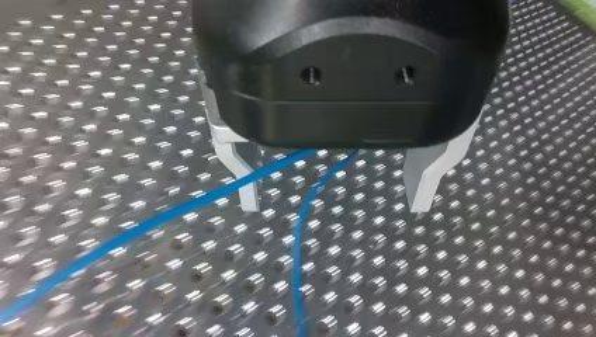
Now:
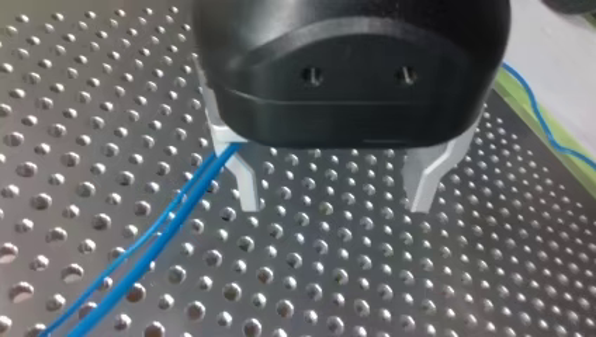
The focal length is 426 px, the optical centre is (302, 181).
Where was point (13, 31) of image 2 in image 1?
out of view
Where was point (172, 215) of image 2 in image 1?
hidden
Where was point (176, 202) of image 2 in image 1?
hidden
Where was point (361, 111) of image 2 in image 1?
on the gripper
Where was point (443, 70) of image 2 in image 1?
on the gripper
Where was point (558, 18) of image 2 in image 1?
out of view
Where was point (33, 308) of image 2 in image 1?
hidden
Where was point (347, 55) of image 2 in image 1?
on the gripper
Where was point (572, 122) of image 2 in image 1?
out of view
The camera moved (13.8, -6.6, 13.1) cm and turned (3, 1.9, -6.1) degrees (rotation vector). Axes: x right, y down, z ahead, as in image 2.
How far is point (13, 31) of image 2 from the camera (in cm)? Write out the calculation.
Match in image 1: out of view, so can't triangulate
Depth ≈ 25.7 cm
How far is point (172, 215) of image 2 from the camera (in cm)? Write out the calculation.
Match in image 1: hidden, so can't triangulate
Depth ≈ 22.6 cm
